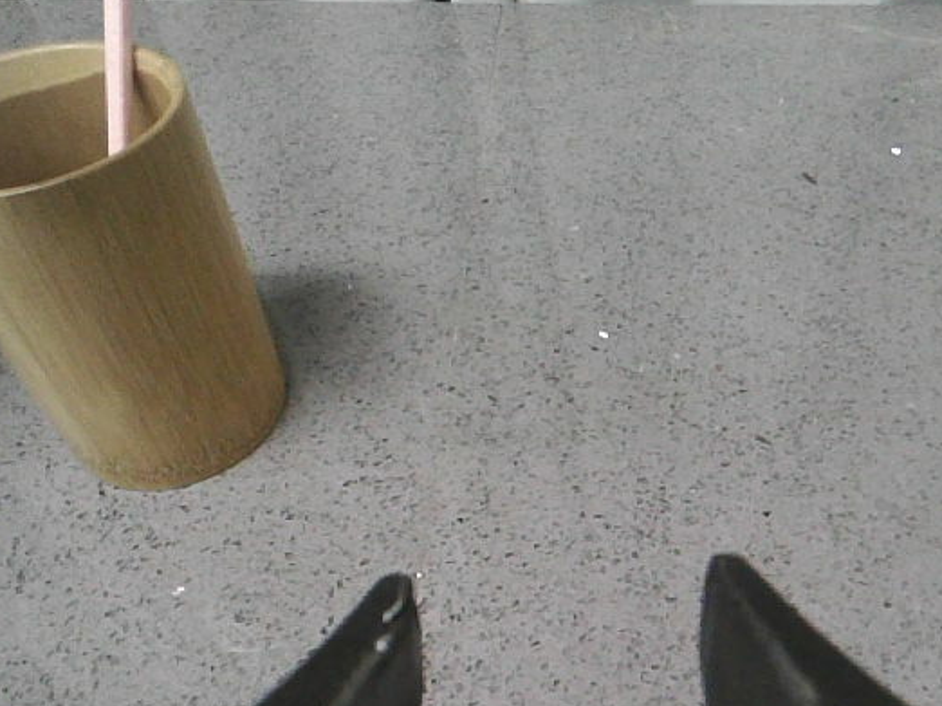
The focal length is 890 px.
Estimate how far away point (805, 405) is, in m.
0.346
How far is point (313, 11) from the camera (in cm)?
56.7
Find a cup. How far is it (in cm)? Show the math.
Pixel: (123, 311)
Edge pixels: (33, 49), (178, 484)
Apparent span = √((178 − 33)² + (484 − 49)²) = 459 px
Real span ≈ 14.5 cm
Depth = focal length × real span / apparent span = 890 × 14.5 / 459 = 28.1 cm
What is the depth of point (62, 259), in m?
0.239
